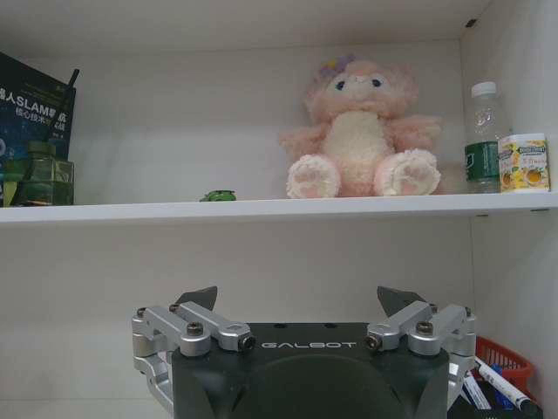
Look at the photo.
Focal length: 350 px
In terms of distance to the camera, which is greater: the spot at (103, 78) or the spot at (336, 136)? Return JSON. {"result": "spot at (103, 78)"}
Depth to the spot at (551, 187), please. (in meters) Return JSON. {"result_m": 0.433}
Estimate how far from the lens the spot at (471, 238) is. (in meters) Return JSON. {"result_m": 0.634}
